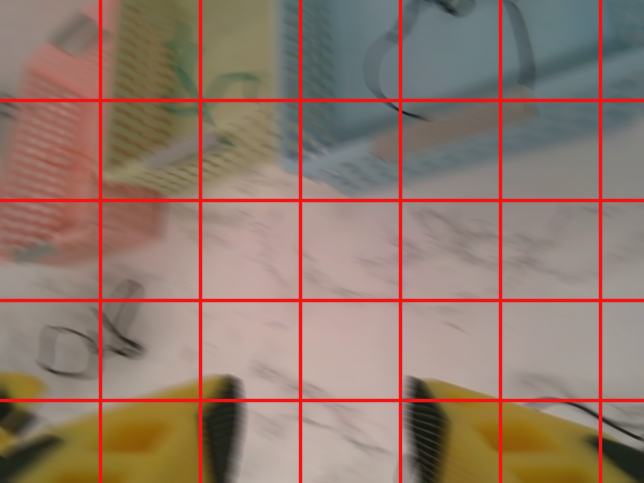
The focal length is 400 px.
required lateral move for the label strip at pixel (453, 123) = right
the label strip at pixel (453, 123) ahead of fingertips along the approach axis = 13.8 cm
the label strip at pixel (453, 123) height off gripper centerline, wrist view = 4.0 cm up
